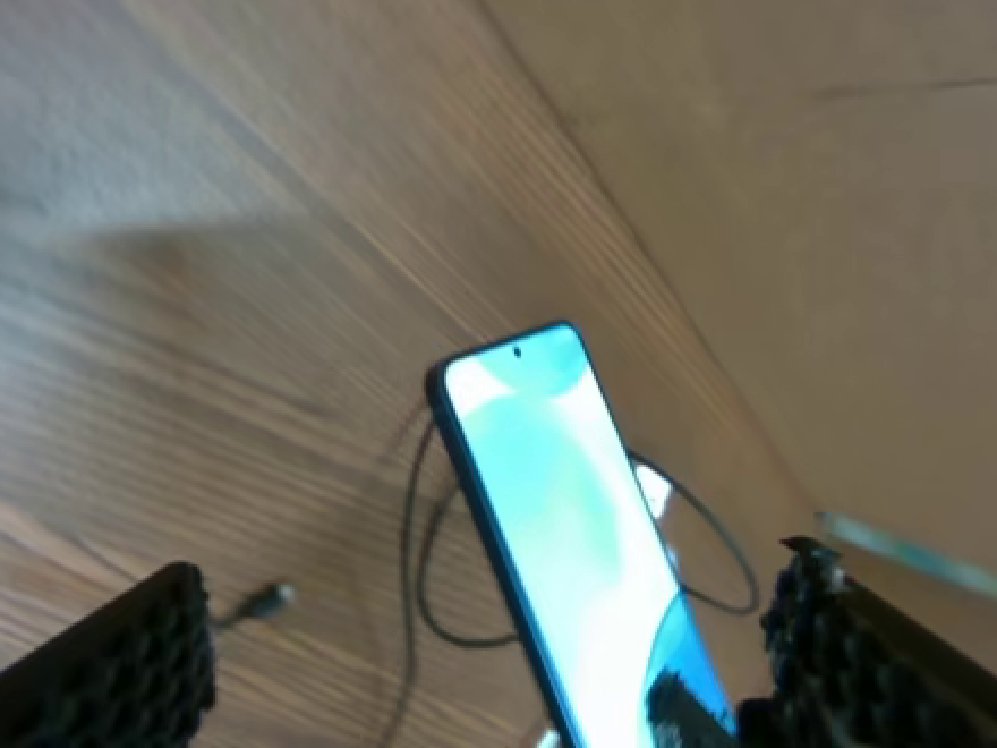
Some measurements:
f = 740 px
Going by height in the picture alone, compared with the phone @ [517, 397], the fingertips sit lower.
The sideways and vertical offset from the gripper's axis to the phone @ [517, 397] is 15 millimeters to the right and 46 millimeters down.
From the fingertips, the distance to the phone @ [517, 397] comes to 139 millimeters.
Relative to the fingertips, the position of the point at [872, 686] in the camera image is lower.
